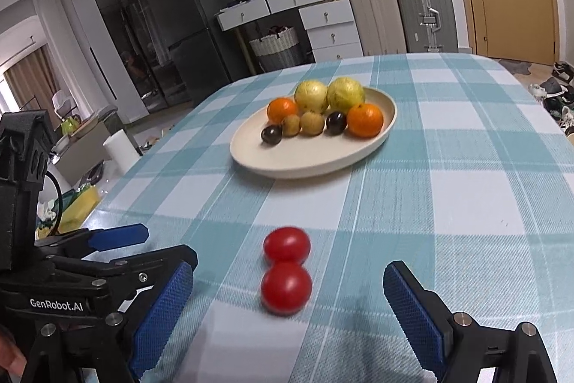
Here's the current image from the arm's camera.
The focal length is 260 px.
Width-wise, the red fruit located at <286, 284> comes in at 0.030 meters.
